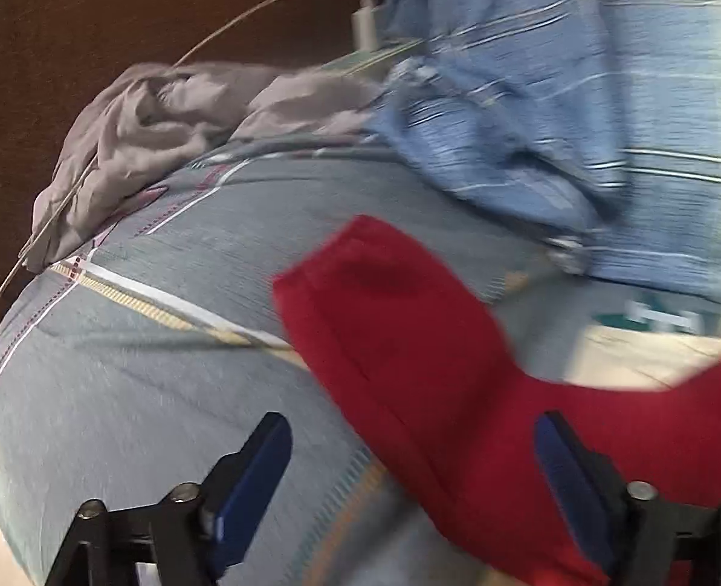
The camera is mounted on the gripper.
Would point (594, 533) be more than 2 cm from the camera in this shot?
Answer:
Yes.
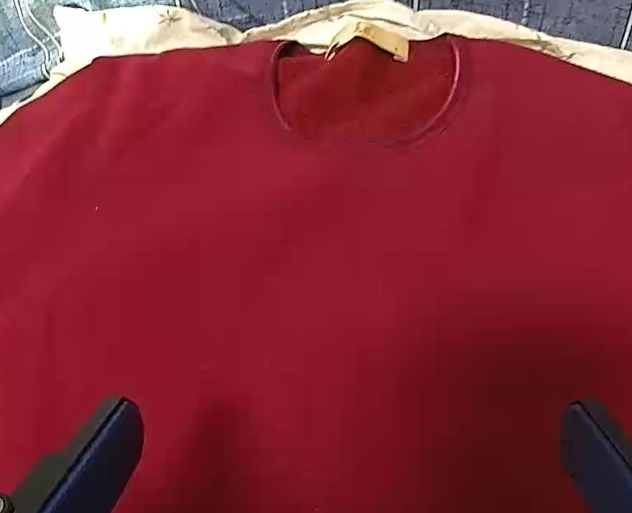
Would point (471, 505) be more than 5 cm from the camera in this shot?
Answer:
Yes.
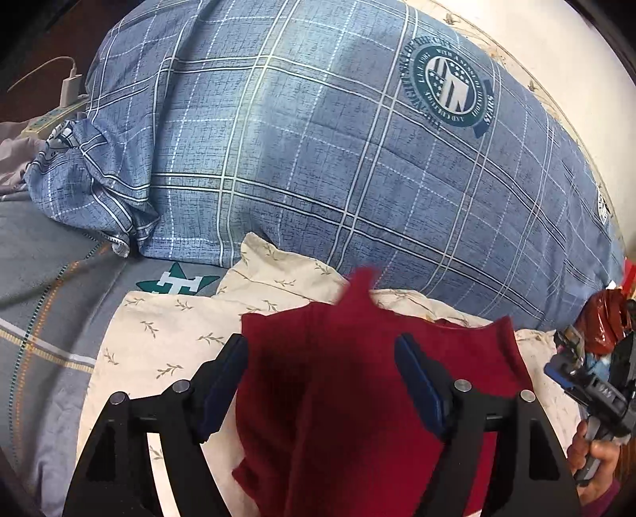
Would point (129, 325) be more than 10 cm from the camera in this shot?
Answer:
Yes.
